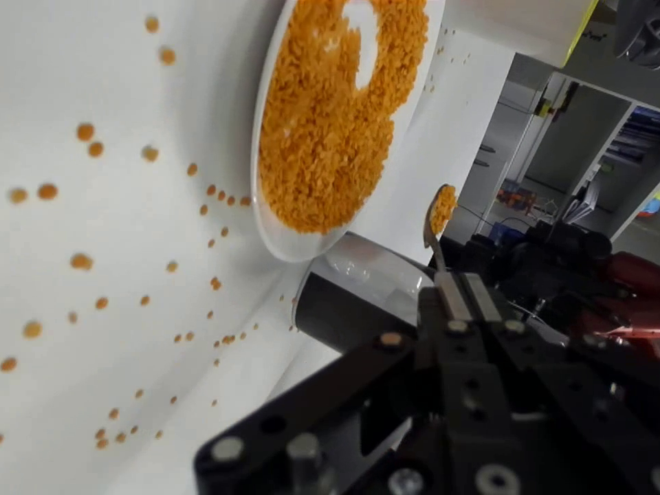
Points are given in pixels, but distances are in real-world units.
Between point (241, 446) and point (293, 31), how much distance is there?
13.9 centimetres

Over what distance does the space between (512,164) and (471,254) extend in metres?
0.877

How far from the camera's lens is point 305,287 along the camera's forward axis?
32.3 cm

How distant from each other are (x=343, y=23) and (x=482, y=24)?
14.6 cm

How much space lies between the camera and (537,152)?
8.926ft

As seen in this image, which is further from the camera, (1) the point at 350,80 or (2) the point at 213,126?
(1) the point at 350,80

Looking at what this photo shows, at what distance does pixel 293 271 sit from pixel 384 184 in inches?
5.36

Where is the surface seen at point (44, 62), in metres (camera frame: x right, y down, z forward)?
(-0.063, -0.041, 0.110)

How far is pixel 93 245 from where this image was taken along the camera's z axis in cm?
14.7

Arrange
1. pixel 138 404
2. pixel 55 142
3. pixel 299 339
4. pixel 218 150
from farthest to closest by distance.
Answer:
pixel 299 339 > pixel 138 404 > pixel 218 150 > pixel 55 142

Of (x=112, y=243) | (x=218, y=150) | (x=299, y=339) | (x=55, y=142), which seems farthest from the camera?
(x=299, y=339)

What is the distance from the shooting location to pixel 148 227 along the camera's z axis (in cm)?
16.4

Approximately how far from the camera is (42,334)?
0.477 ft

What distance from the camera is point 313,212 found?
9.99 inches

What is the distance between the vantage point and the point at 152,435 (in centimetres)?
23.4

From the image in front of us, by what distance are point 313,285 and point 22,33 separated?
235 mm

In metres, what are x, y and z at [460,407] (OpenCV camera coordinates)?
(0.024, 0.030, 0.086)

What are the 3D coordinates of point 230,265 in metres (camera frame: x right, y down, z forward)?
(-0.046, 0.009, 0.226)

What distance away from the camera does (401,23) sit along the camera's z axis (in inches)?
9.85

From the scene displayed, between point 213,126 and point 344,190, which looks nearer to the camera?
point 213,126

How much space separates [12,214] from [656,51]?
4.702ft

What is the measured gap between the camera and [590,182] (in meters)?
2.658

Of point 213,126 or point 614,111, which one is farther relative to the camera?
point 614,111
